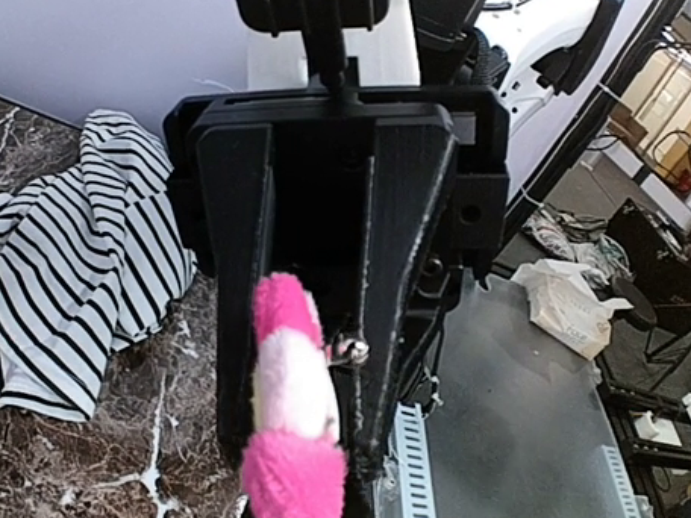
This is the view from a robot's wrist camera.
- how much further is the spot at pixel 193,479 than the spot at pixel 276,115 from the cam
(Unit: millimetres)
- 243mm
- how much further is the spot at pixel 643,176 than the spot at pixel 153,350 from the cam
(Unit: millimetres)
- 234mm
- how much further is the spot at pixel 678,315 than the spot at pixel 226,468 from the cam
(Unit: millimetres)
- 2788mm
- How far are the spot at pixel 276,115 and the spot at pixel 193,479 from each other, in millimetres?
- 338mm
